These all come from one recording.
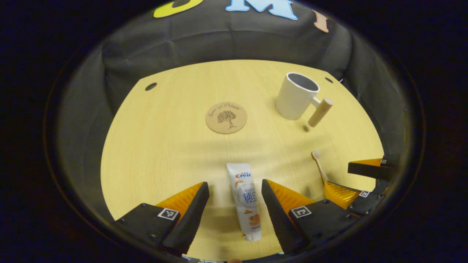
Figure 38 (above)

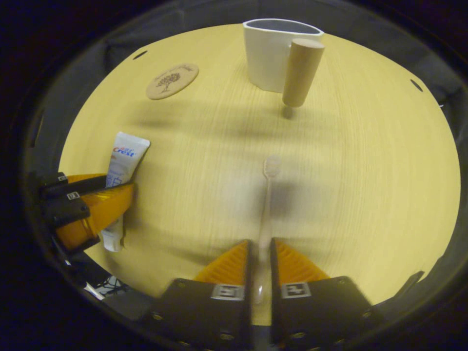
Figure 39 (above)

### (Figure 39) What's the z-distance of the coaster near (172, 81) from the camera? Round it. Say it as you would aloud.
eighteen centimetres

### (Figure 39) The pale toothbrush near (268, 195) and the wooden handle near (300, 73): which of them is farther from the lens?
the pale toothbrush

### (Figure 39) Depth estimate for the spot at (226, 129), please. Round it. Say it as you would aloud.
sixteen centimetres

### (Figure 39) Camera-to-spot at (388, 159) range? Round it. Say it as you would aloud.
twelve centimetres

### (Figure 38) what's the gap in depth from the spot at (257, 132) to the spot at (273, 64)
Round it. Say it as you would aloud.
twenty-two centimetres

